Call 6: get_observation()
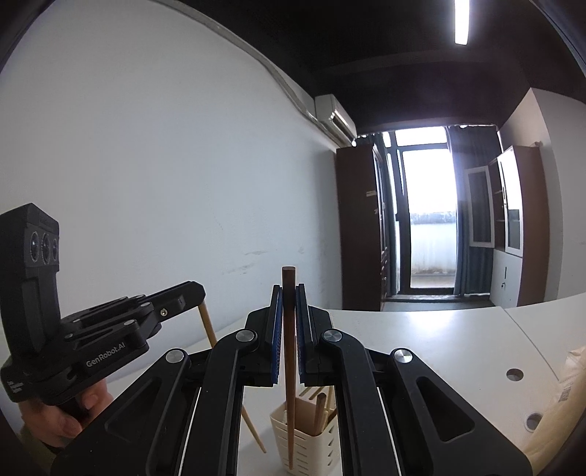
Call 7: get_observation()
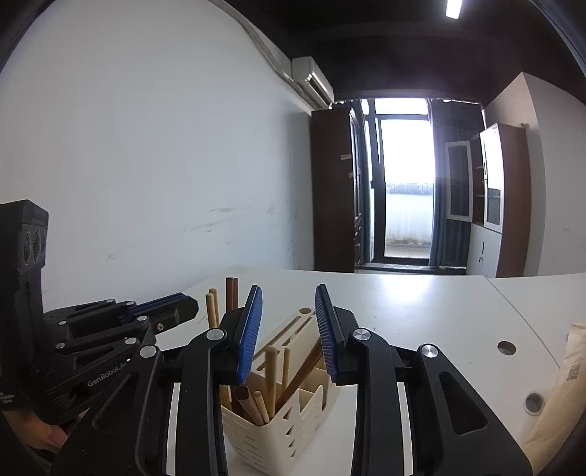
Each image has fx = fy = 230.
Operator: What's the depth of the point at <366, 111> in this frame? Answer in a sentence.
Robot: I'd estimate 269.4 cm.
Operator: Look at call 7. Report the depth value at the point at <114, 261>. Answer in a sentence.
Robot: Its depth is about 52.8 cm.
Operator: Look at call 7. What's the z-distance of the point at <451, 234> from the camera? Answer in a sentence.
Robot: The camera is 234.9 cm from the point at <451, 234>.
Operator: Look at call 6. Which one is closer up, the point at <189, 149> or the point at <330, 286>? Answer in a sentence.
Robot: The point at <189, 149> is nearer.
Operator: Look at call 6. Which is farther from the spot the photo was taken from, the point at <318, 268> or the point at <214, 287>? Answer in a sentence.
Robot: The point at <318, 268> is farther.
